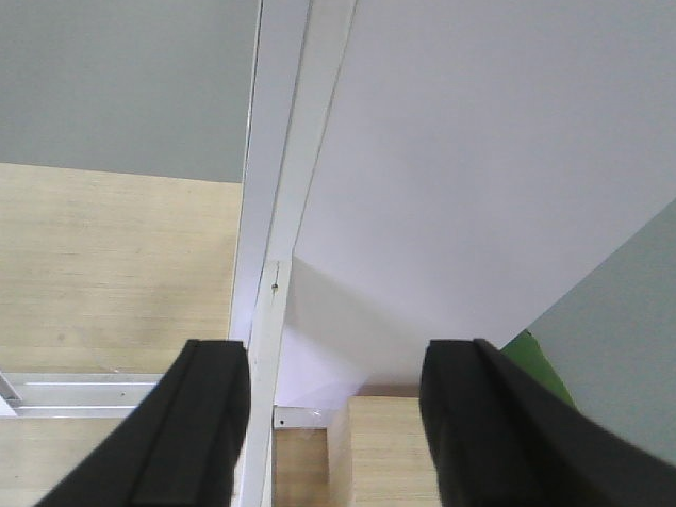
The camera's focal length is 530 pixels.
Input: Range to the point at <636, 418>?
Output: About 130.8 cm.
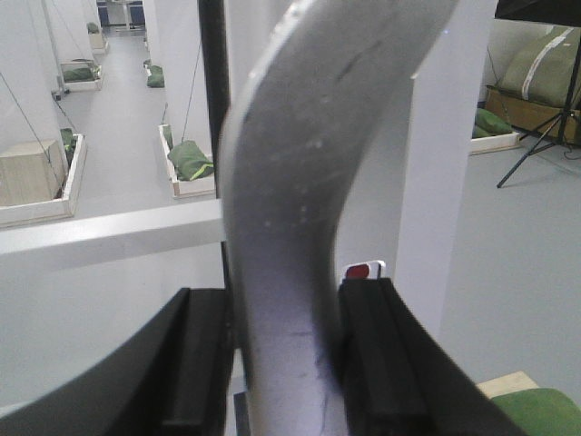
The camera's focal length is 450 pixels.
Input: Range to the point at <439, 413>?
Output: About 6.6 cm.
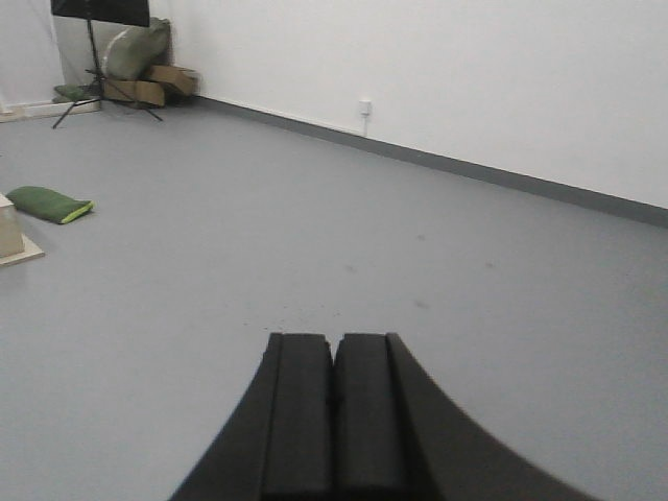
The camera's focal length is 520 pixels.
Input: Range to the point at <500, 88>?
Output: About 301.6 cm.
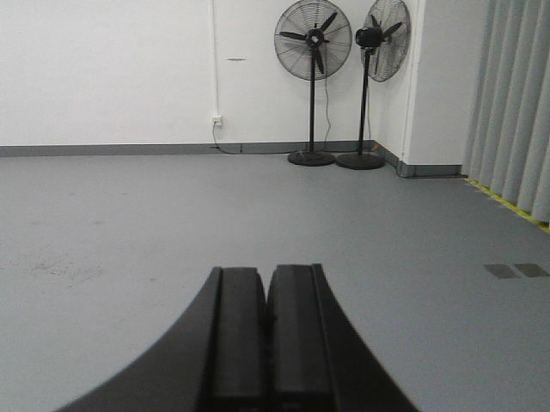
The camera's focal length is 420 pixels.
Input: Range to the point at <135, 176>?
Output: About 322.3 cm.
